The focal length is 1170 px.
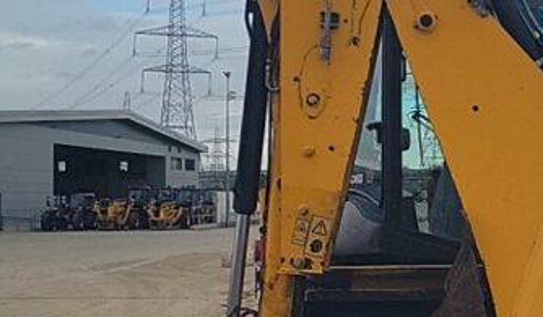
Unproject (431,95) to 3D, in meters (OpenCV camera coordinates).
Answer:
(0.67, -0.27, 4.89)

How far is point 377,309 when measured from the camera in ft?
18.3

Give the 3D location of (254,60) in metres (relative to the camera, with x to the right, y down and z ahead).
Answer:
(-0.07, -0.44, 5.29)

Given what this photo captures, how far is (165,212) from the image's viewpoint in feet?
178

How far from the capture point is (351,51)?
496cm

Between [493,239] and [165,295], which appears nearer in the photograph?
[493,239]

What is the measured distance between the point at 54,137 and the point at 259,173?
51.9 meters

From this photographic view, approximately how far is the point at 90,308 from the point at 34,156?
1514 inches

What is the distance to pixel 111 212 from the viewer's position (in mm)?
54002

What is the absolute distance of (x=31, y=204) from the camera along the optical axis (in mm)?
55090

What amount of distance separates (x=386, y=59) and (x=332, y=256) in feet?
3.56

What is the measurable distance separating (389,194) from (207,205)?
54.1 m

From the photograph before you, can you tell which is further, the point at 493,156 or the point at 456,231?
the point at 456,231

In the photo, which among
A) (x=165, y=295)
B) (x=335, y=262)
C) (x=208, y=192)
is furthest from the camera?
(x=208, y=192)

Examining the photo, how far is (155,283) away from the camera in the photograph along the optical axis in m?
22.0

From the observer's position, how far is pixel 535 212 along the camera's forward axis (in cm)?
466

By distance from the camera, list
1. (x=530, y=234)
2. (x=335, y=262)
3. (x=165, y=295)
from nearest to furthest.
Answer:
1. (x=530, y=234)
2. (x=335, y=262)
3. (x=165, y=295)

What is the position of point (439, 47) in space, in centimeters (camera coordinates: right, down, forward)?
(71, -47, 490)

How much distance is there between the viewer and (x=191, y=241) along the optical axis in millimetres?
40342

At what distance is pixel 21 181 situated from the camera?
5438 centimetres

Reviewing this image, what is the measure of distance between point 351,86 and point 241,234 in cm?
96

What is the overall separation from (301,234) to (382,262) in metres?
0.99
